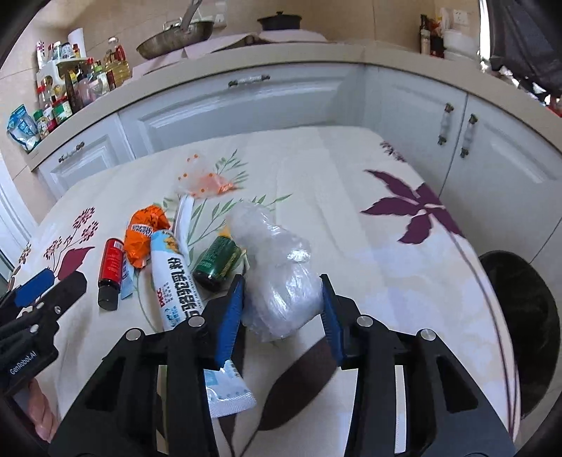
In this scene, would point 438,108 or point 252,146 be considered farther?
point 438,108

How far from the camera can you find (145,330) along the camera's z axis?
0.13 m

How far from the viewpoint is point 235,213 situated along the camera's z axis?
124mm

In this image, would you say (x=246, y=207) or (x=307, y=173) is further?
(x=307, y=173)

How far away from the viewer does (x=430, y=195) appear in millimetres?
204

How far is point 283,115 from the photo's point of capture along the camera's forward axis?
624 millimetres

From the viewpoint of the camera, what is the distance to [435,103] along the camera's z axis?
0.40 m

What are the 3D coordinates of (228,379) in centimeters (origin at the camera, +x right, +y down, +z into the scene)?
(-3.0, 8.5, 9.7)

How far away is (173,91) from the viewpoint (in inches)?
17.90

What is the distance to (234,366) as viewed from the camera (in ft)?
0.35

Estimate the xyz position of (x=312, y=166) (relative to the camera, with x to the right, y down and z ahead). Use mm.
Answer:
(37, -75, 261)

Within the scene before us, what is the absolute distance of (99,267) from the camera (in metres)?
0.17

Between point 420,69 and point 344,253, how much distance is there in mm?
573

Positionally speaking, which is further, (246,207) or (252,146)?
(252,146)

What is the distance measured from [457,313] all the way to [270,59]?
66.4cm

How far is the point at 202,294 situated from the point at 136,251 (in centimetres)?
7.1
